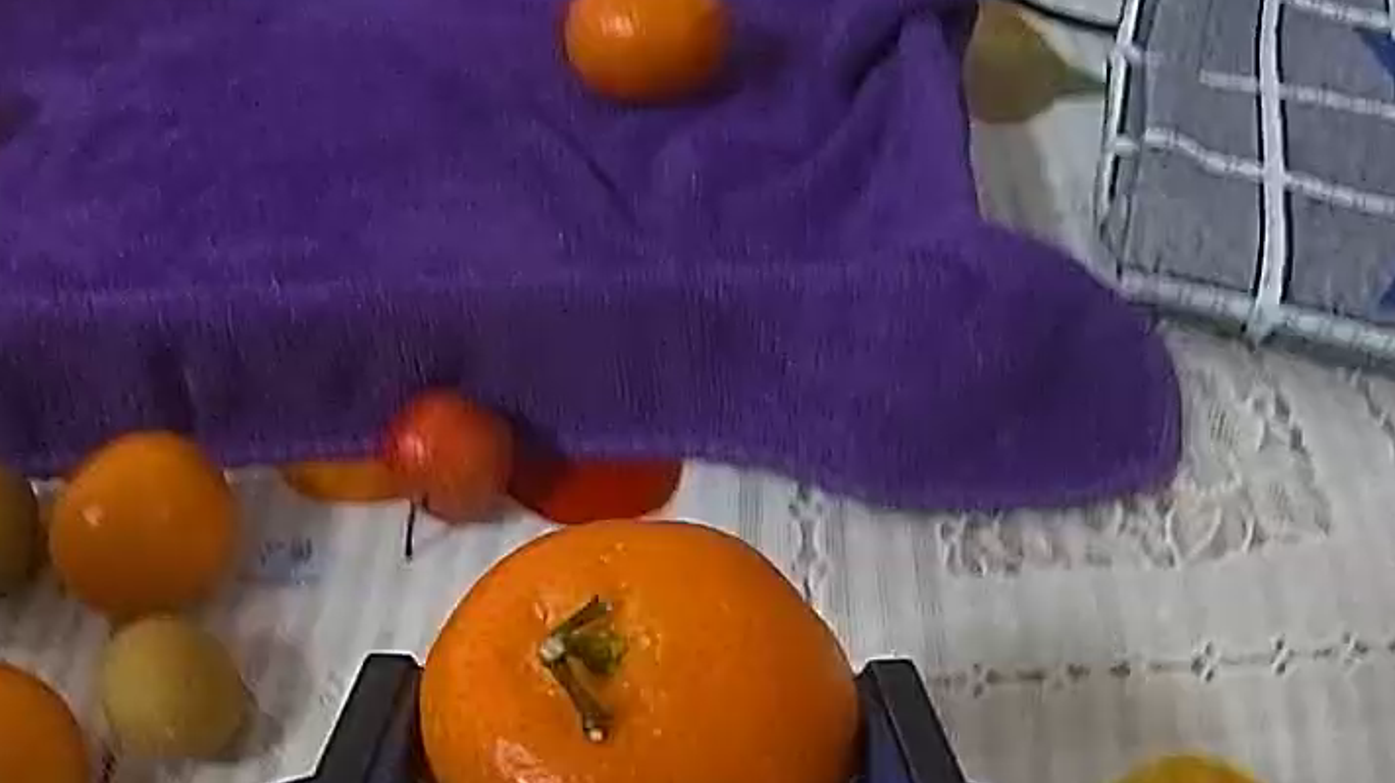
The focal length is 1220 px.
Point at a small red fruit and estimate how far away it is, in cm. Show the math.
Pixel: (456, 452)
Edges: (392, 424), (507, 488)
Span in pixels = √((507 - 392)² + (488 - 424)²) = 132 px
Real span ≈ 2.4 cm
Depth = focal length × real span / span in pixels = 1220 × 2.4 / 132 = 22.2 cm
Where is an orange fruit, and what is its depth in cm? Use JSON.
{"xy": [640, 734], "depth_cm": 9.8}
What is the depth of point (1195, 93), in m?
0.27
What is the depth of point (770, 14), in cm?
32.7
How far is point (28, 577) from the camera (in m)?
0.22
